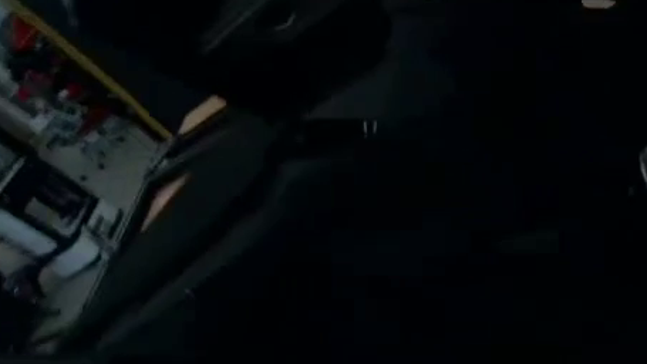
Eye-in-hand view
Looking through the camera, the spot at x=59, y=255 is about 11.2 ft away.
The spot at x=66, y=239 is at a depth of 11.2 ft.
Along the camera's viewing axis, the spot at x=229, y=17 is 0.3 ft out.
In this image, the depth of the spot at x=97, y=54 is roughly 4.4 ft.
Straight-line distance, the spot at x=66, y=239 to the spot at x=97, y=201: 1.3 ft.
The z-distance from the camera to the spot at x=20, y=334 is 10.5 ft.
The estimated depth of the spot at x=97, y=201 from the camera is 12.0 ft.
